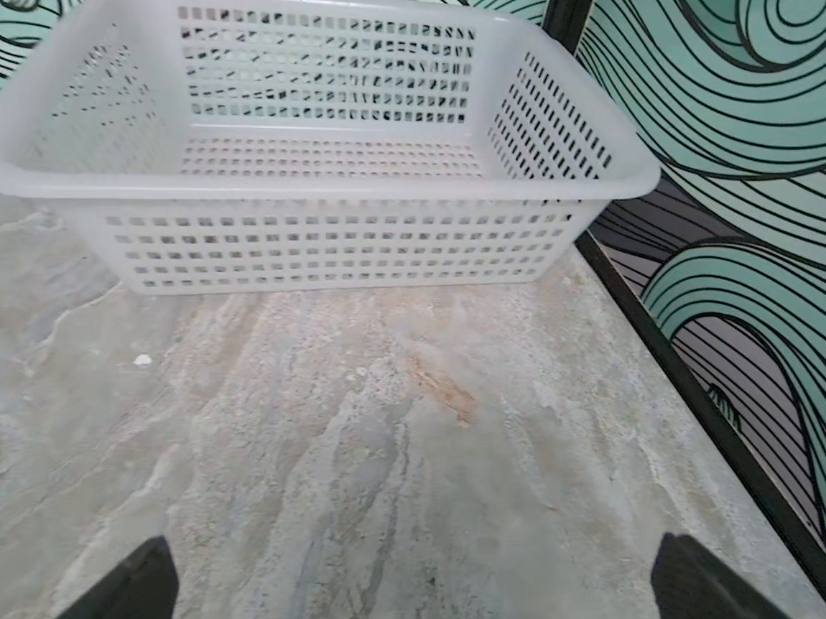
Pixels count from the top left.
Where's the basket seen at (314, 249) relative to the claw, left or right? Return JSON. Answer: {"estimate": "left"}
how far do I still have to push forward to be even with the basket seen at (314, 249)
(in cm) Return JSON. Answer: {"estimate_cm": 20.0}
